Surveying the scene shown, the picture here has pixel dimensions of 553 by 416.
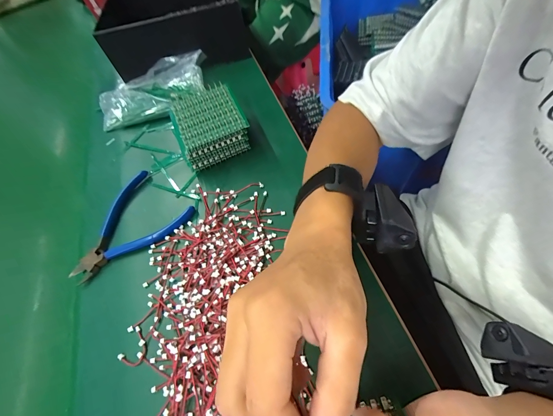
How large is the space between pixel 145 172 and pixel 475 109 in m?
0.379

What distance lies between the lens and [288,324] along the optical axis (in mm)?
125

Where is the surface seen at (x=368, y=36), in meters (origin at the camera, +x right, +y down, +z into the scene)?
(0.270, -0.502, 0.779)

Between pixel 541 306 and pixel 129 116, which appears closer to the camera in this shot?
pixel 541 306

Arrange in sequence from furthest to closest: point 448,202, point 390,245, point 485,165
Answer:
point 448,202
point 485,165
point 390,245

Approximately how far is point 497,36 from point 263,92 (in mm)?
307

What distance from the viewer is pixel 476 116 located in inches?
9.61

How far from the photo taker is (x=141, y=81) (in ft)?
1.570

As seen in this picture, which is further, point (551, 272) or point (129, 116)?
point (129, 116)

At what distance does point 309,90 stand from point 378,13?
31.6 centimetres

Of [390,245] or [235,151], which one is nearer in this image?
[390,245]

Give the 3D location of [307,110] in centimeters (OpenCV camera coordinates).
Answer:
(8.6, -27.3, 74.6)

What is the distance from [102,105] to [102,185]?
981mm

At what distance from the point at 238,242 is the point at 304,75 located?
1088mm

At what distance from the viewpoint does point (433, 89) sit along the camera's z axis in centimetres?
24.6

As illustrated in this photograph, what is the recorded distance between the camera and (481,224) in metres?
0.315

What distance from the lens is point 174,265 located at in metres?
0.292

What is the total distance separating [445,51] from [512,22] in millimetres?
43

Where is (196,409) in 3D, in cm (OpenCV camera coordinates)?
(-6.7, 16.8, 22.1)

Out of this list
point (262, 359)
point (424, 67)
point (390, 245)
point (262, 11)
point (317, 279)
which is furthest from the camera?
point (262, 11)

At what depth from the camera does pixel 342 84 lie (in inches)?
28.60

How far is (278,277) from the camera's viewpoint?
0.479 ft

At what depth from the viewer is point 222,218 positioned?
0.311 metres
